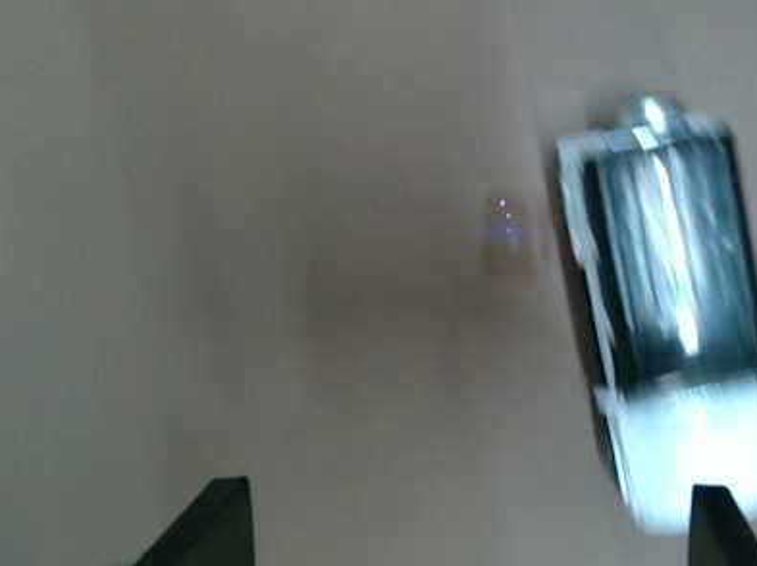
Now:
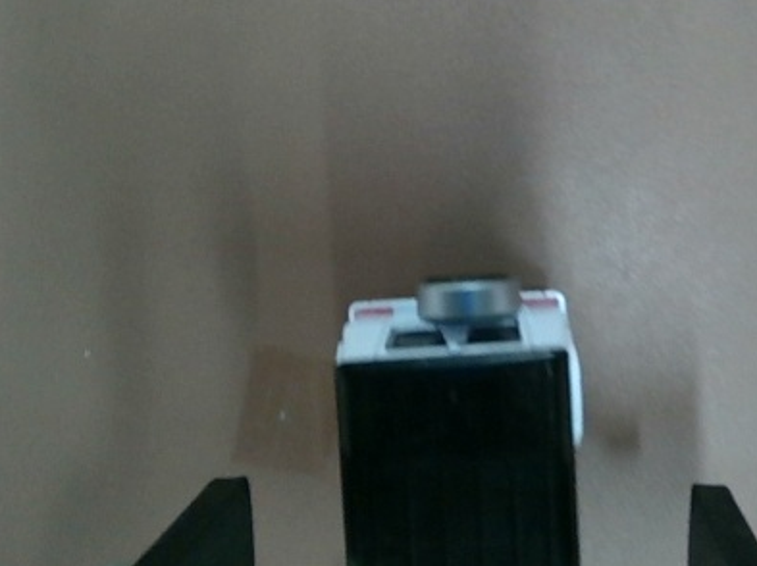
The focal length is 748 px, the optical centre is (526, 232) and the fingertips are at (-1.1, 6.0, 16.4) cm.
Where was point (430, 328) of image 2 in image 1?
[626, 132]
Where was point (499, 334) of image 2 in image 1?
[674, 127]
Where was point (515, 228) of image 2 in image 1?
[659, 77]
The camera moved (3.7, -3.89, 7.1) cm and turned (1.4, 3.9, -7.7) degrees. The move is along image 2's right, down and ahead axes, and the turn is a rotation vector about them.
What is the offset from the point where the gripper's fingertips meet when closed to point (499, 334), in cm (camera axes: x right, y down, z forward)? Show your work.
Same point in image 1: (674, 127)
Lens distortion: small
With the camera's turn undone = (674, 127) rotated by (-1.4, -3.9, 7.7) degrees = (633, 164)
Parallax in y = 164 - 334 = -170 px
Pixels from centre = 164 - 232 = -68 px
Depth = (focal length * move down - pixels from centre * move ahead) / parallax = (748 * (-3.89) - (-68) * 7.1) / (-170) = (-2909.72 - (-482.8)) / (-170) = -2426.92 / (-170) = 14.3 cm
Right of the camera = (x - centre x) * depth / focal length = (499 - 526) * 14.3 / 748 = -0.5 cm
Down from the camera = (y - centre y) * depth / focal length = (334 - 232) * 14.3 / 748 = 2.0 cm
From the fingertips = (right, down, depth) - fingertips = (-0.5, 2.0, 14.3) - (-1.1, 6.0, 16.4) = (0.6, -4.0, -2.1) cm
Between the fingers? no
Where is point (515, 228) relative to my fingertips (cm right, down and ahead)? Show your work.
Same point in image 1: (659, 77)
Lens distortion: small
With the camera's turn undone = (659, 77) rotated by (-1.4, -3.9, 7.7) degrees = (625, 113)
Parallax in y = 113 - 228 = -115 px
Pixels from centre = 113 - 232 = -119 px
Depth = (focal length * move down - pixels from centre * move ahead) / parallax = (748 * (-3.89) - (-119) * 7.1) / (-115) = (-2909.72 - (-844.9)) / (-115) = -2064.82 / (-115) = 18.0 cm
Right of the camera = (x - centre x) * depth / focal length = (515 - 526) * 18.0 / 748 = -0.3 cm
Down from the camera = (y - centre y) * depth / focal length = (228 - 232) * 18.0 / 748 = -0.1 cm
From the fingertips = (right, down, depth) - fingertips = (-0.3, -0.1, 18.0) - (-1.1, 6.0, 16.4) = (0.8, -6.1, 1.6) cm
Between the fingers? no
